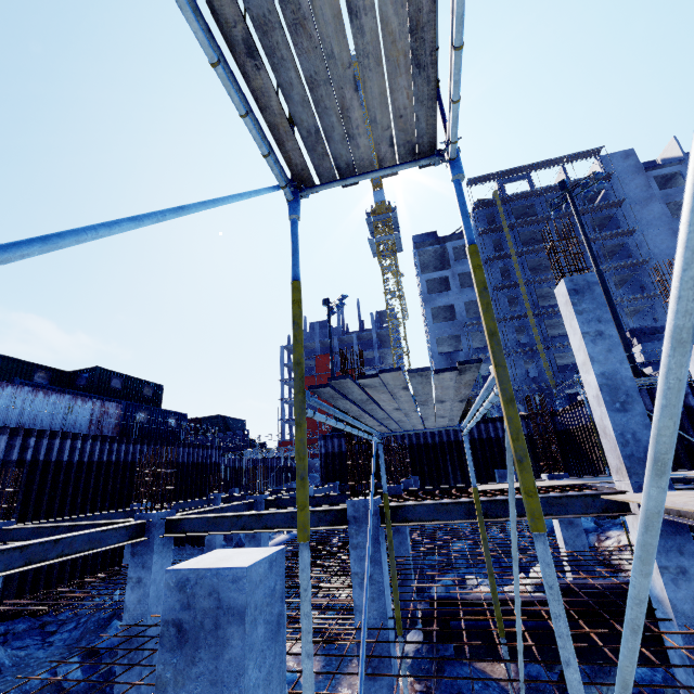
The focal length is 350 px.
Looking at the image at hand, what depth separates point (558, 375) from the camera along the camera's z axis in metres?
37.2

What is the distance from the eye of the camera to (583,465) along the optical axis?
1934 centimetres

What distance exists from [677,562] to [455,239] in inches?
1990

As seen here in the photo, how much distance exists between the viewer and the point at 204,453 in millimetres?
24672

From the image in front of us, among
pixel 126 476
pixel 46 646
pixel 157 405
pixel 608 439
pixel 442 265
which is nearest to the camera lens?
pixel 608 439

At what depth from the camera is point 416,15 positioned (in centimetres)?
216

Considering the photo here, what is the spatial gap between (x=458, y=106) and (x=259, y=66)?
4.70ft

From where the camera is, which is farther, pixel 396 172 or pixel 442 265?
pixel 442 265

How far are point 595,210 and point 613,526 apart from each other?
4003cm

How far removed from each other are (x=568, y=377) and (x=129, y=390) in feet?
135

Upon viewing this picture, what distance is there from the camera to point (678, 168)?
135 ft

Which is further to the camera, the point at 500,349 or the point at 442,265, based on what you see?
the point at 442,265

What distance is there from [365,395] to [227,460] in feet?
114

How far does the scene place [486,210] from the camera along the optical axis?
45406 mm

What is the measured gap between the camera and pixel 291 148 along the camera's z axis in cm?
296

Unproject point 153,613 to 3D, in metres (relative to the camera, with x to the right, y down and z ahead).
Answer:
(-4.08, 5.62, 7.32)

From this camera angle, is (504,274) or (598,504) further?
(504,274)

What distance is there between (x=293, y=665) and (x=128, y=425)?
17.7 metres

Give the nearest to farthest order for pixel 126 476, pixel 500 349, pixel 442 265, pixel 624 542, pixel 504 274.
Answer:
pixel 500 349, pixel 624 542, pixel 126 476, pixel 504 274, pixel 442 265

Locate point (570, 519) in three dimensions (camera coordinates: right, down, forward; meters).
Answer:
(6.46, 4.99, 10.02)

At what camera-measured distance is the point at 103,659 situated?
28.6ft

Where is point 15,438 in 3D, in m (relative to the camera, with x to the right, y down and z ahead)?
(-13.09, 3.62, 13.71)

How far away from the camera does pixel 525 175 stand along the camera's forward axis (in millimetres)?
45656
